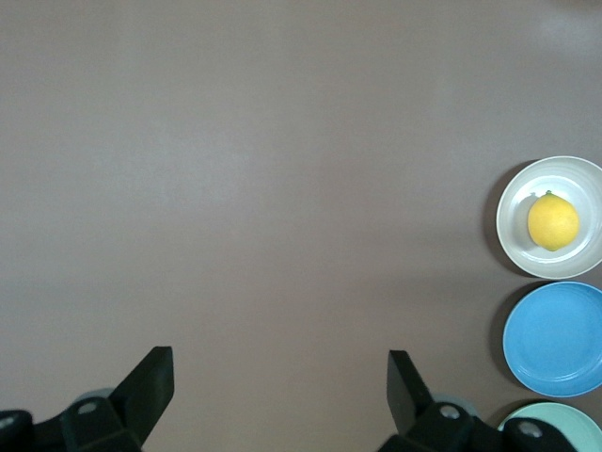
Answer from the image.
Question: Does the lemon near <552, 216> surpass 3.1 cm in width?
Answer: Yep.

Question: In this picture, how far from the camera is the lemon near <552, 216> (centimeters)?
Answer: I'd estimate 53.8 cm.

